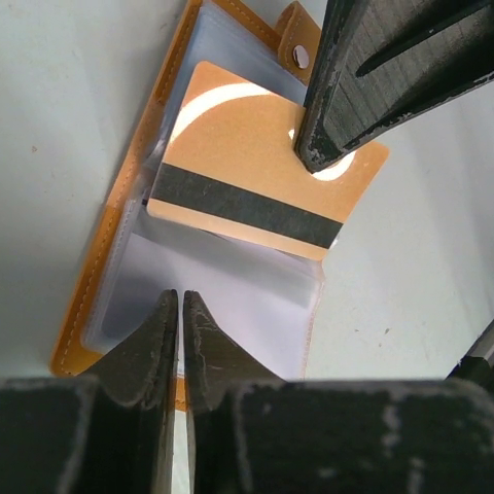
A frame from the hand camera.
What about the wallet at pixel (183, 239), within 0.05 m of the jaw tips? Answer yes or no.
Yes.

